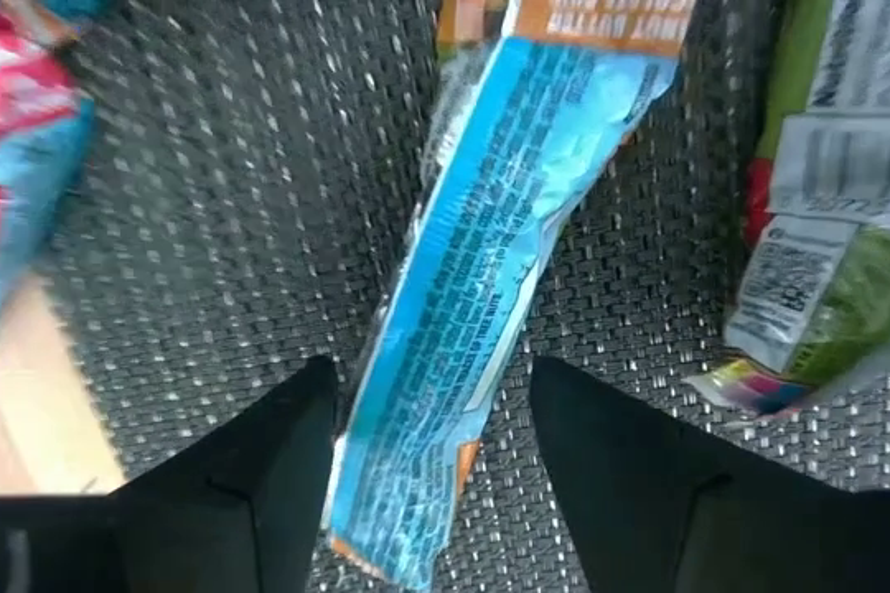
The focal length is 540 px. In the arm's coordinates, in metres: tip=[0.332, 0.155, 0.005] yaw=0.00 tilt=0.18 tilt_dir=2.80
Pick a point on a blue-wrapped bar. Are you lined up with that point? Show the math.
Blue-wrapped bar: pixel (505, 247)
Going straight down, the gripper lands at: (447, 386)
Error right in the picture ≈ 0.010 m
Error up in the picture ≈ 0.032 m
Picture right, in the arm's axes = (cos(yaw), sin(yaw)) = (cos(0.00), sin(0.00)) = (1.000, 0.000)
Picture up, in the arm's axes = (-sin(yaw), cos(yaw)) = (0.000, 1.000)
Move = error right × picture right + error up × picture up = 0.010 × (1.000, 0.000) + 0.032 × (0.000, 1.000) = (0.010, 0.032) m
New position = tip + move = (0.332, 0.155) + (0.010, 0.032) = (0.342, 0.187) m
Length of the move = √(0.010² + 0.032²) = 0.034 m
Lined up (within 0.02 m)? 0.034 ≥ 0.02, so no
